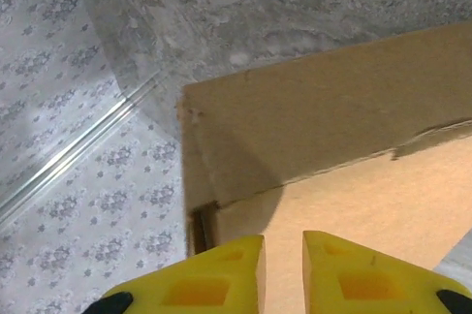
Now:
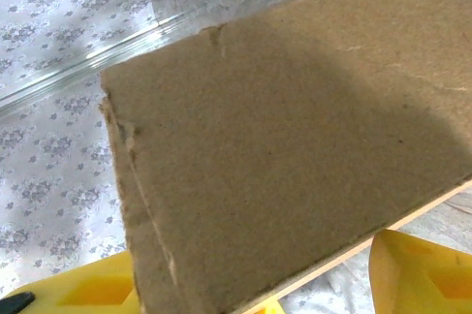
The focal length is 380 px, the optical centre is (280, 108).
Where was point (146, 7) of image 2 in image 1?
[112, 86]
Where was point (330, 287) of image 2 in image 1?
hidden
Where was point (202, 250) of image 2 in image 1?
moved
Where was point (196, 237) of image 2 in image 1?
moved
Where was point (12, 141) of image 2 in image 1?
[1, 271]
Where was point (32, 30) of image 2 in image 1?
[0, 149]
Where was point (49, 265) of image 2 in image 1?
out of view
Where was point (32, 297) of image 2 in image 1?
on the gripper
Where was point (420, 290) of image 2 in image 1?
on the gripper
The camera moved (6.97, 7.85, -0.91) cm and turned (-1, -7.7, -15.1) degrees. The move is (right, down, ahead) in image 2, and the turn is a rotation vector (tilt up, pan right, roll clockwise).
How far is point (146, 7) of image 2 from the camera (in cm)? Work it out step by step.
Same point in image 1: (112, 86)
Lens distortion: small
Without the rotation = (112, 86) rotated by (1, 7.7, 15.1) degrees = (181, 46)
Disparity in y = 46 - 7 = 39 px
Pixels from centre = 46 - 108 = -62 px
Depth = (focal length × move down - pixels from centre × move ahead) / disparity = (380 × 7.85 - (-62) × (-0.91)) / 39 = (2983 - 56.42) / 39 = 2926.58 / 39 = 75.0 cm
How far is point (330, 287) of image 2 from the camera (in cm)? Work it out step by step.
Same point in image 1: hidden, so can't triangulate
Estimated depth ≈ 71.3 cm
